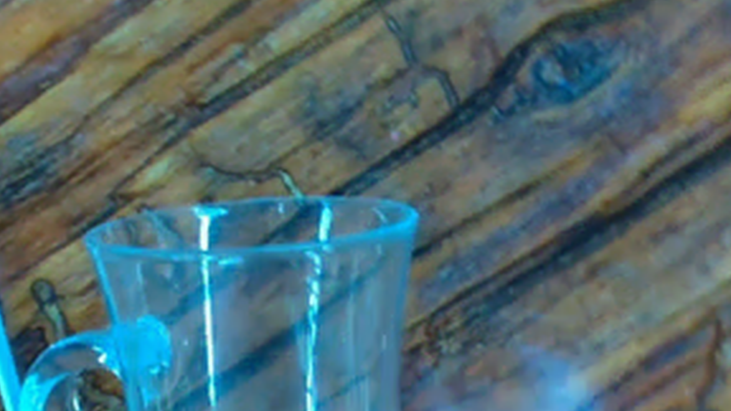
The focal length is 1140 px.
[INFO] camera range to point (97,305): 36 centimeters
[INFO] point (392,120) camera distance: 36 centimeters
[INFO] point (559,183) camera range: 37 centimeters
